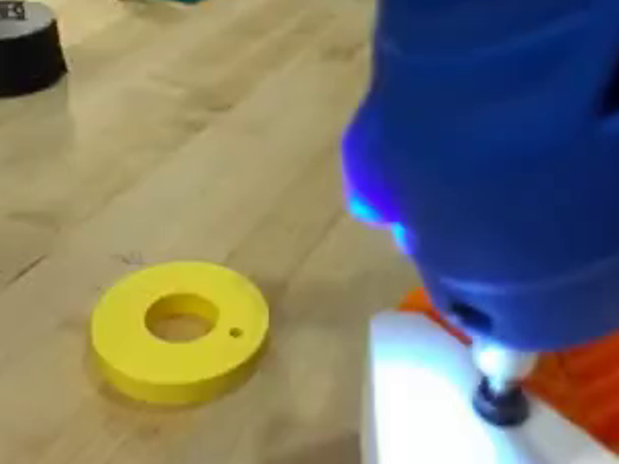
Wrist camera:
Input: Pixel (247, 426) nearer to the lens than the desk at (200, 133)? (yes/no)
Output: Yes
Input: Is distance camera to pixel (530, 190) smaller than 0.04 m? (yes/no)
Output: No
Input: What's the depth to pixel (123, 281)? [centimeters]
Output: Approximately 39.7 cm.
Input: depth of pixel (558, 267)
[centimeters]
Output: Close to 11.7 cm.
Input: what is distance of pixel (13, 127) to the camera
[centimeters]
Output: It's roughly 55.0 cm from the lens.
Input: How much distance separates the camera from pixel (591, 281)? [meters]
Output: I'd estimate 0.120 m.
